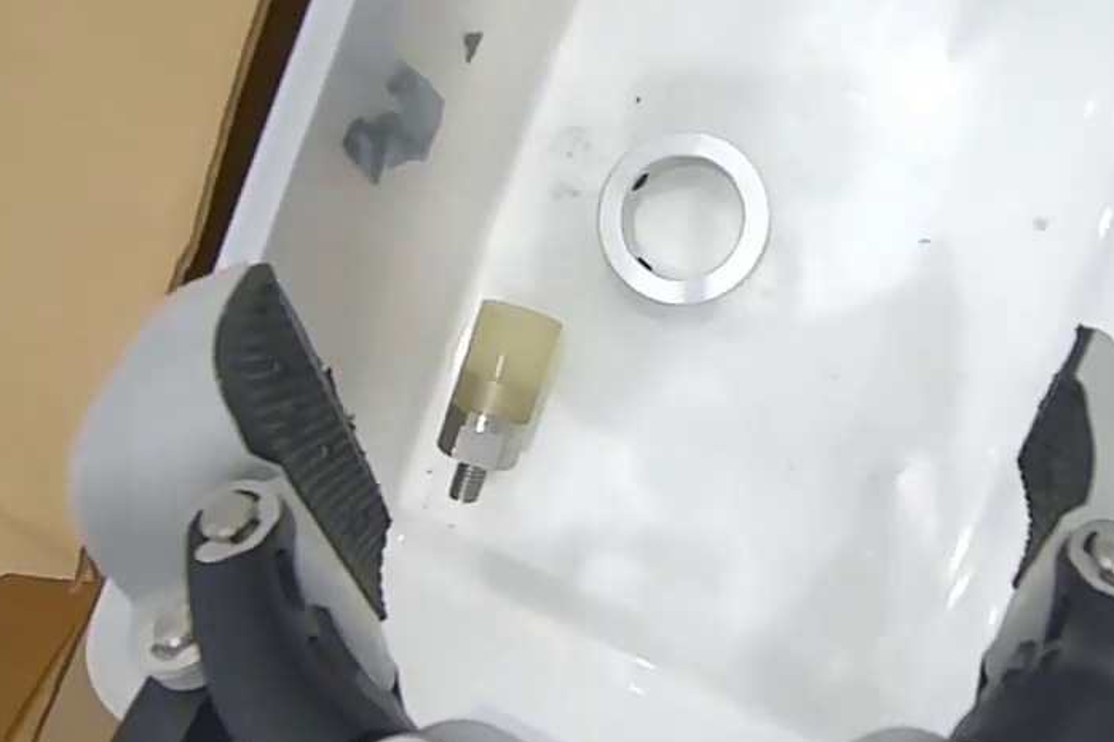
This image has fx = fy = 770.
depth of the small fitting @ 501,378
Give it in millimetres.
219 mm
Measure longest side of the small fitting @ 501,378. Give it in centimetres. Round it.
6 cm
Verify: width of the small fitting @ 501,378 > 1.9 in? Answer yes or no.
no
